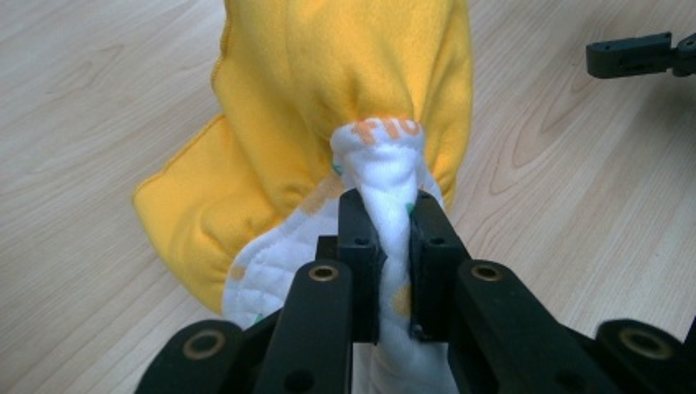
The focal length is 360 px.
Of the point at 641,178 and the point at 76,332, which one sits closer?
the point at 76,332

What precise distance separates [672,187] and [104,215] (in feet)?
1.22

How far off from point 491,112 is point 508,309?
22.8cm

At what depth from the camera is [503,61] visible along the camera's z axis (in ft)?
0.92

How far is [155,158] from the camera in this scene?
0.23 m

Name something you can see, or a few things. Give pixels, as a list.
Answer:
- yellow cloth (345, 91)

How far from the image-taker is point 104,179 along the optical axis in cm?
22.2

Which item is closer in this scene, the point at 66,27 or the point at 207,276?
the point at 207,276

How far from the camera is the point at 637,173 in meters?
0.25

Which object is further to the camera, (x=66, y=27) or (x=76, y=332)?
(x=66, y=27)

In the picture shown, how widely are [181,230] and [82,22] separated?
0.745ft

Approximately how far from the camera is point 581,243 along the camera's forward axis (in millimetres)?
224

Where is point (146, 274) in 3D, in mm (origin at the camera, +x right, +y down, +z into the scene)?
(-114, 44, 201)

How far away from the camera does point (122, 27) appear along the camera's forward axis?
0.27 m

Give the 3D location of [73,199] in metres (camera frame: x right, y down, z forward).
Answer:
(-0.168, 0.001, 0.216)

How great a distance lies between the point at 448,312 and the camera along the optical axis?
0.08 meters

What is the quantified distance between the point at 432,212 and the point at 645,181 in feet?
0.80

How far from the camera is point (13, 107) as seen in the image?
9.40 inches
